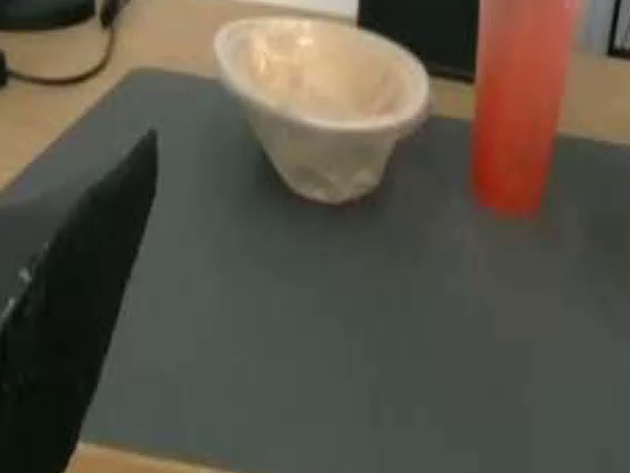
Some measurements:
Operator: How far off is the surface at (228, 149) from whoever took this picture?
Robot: 542 millimetres.
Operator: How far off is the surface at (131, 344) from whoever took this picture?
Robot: 359 millimetres.
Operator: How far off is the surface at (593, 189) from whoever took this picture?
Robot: 539 millimetres.
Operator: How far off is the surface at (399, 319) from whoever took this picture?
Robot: 389 millimetres.
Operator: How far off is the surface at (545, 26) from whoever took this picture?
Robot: 435 millimetres.
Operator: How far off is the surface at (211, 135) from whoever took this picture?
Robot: 563 millimetres.
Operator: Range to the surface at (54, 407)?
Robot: 98 millimetres.
